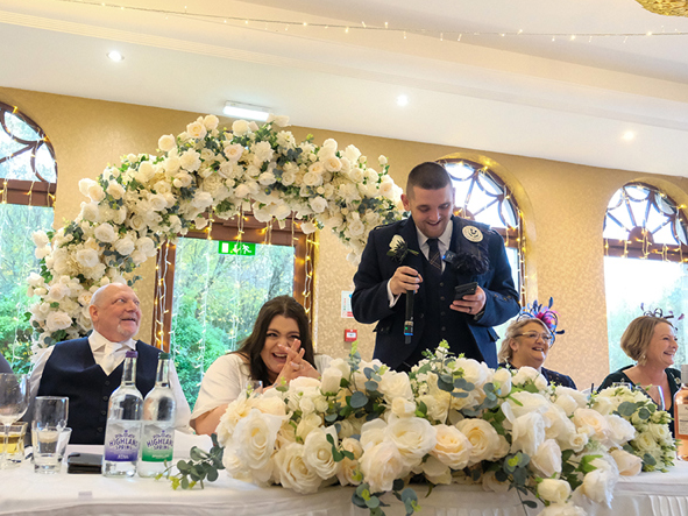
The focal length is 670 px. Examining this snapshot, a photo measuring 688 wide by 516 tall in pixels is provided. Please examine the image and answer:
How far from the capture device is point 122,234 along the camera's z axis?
3.74 metres

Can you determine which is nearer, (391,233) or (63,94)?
(391,233)

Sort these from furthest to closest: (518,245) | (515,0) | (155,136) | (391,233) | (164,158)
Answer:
(518,245)
(155,136)
(515,0)
(164,158)
(391,233)

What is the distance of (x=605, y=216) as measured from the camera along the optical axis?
6.95m

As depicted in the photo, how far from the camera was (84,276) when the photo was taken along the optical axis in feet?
12.1

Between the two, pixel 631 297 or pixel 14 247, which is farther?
pixel 631 297

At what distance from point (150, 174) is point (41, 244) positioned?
29.8 inches

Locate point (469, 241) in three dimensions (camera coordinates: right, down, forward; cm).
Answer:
(44, -6, 237)

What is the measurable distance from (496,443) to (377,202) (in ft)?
9.93

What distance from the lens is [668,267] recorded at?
23.6 feet

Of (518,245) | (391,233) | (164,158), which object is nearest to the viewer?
(391,233)

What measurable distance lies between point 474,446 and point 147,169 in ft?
9.94

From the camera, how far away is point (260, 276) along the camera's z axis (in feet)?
19.0

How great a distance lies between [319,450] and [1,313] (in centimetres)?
475

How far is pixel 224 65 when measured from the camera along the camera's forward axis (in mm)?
4773

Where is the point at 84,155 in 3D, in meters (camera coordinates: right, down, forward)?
(-2.07, -0.82, 5.27)

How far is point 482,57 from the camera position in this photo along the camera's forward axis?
529cm

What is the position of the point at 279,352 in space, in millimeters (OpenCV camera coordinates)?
(-245, 360, 2534)

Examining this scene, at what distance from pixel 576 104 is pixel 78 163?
406 cm

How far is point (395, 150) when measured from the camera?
243 inches

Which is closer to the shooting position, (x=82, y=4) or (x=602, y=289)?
(x=82, y=4)

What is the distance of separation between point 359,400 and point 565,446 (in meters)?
0.38

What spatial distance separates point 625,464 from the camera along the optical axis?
4.36 ft
